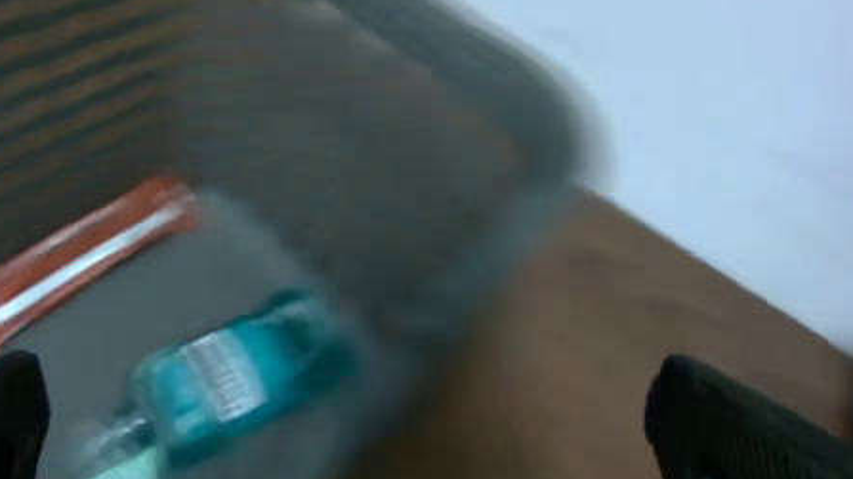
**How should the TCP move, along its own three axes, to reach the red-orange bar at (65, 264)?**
7.9 in left; 7.3 in down; 11.8 in forward.

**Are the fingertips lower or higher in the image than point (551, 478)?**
Higher.

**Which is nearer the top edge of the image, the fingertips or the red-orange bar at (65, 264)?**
The red-orange bar at (65, 264).

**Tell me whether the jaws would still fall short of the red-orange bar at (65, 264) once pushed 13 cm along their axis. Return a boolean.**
True

